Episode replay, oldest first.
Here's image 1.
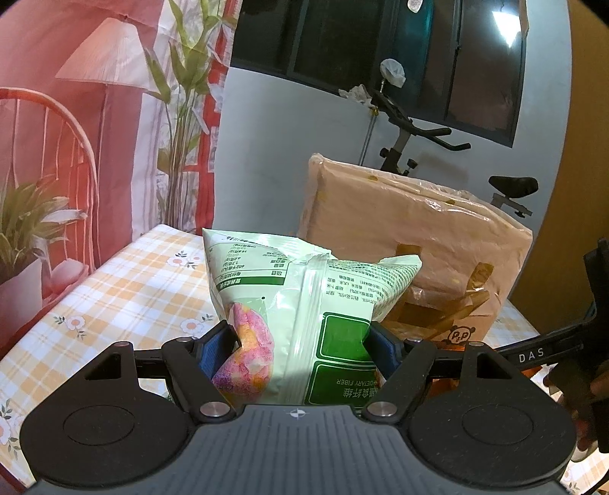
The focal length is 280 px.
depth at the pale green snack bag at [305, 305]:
12 cm
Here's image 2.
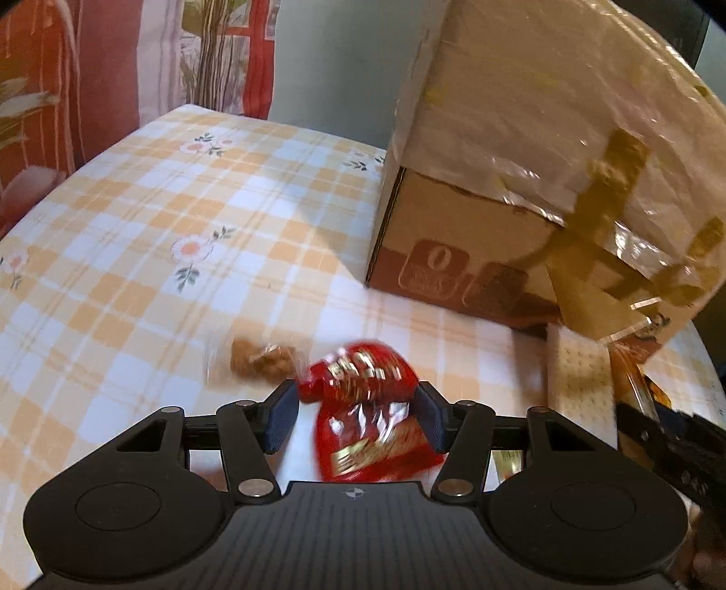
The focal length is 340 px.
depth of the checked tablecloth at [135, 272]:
19 cm
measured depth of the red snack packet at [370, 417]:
15 cm
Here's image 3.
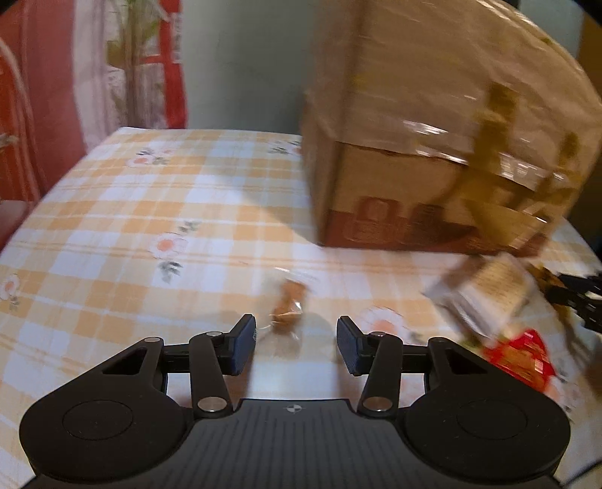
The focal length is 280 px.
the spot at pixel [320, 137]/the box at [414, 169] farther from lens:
The spot at pixel [320, 137]
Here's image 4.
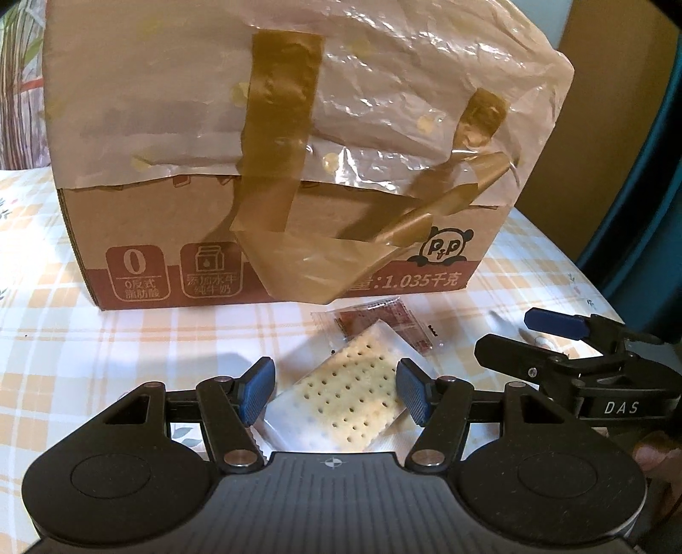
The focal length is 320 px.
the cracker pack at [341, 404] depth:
13 cm
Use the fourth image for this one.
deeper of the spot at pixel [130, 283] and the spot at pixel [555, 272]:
The spot at pixel [555, 272]
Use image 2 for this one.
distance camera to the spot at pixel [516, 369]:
21 cm
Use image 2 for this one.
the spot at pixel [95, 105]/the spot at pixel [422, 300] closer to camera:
The spot at pixel [422, 300]
